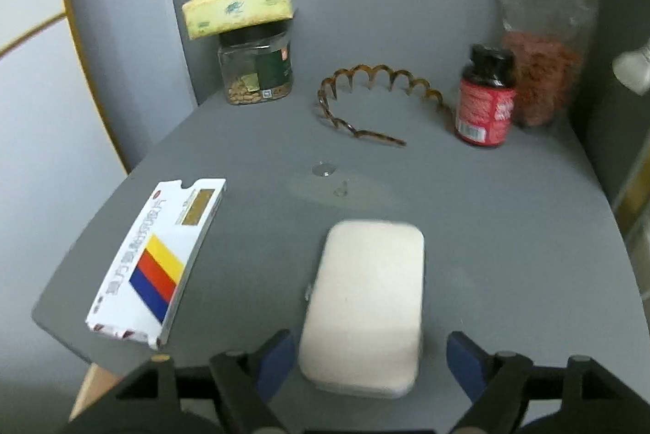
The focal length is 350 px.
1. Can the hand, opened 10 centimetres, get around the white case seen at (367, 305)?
yes
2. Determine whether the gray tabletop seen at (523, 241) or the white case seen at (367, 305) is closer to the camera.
the white case
